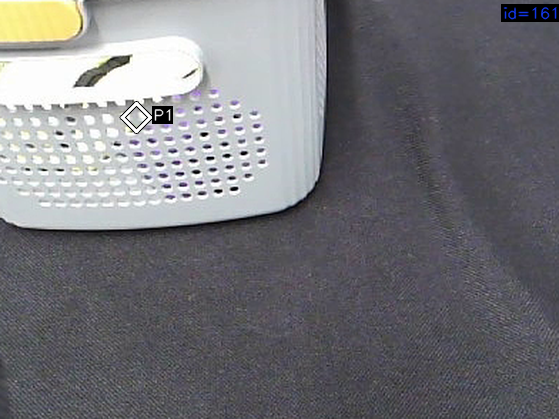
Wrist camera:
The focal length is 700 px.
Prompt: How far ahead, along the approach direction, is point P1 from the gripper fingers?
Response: 24.8 cm or so.

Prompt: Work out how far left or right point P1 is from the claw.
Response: 7.4 cm to the left.

